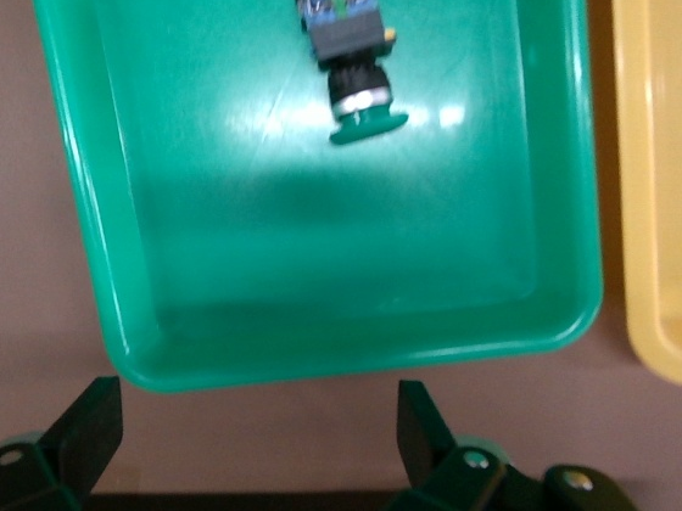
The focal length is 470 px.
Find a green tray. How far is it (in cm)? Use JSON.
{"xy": [261, 252], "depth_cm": 25.9}
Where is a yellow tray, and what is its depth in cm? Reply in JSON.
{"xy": [639, 9], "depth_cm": 20.3}
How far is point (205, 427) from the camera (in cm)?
27.8
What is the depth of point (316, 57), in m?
0.221
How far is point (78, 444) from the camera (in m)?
0.120
